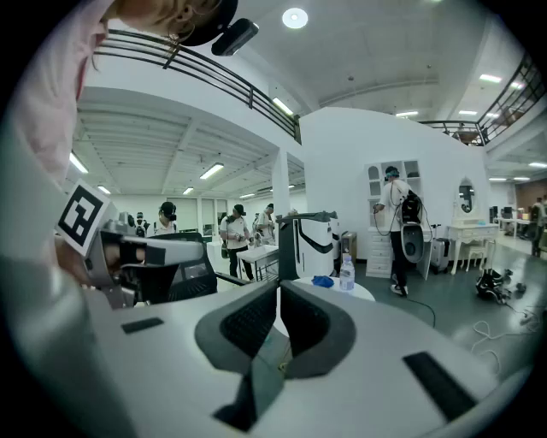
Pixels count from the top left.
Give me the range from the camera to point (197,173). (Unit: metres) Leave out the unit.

3.48

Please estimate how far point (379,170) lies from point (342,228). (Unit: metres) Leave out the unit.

1.29

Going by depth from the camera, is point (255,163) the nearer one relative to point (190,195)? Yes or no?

Yes

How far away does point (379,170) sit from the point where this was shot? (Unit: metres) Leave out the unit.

1.79

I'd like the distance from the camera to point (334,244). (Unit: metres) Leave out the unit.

2.03

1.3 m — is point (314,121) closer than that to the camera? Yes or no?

No

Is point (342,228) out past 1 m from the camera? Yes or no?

Yes

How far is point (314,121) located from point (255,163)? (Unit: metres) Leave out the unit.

1.86

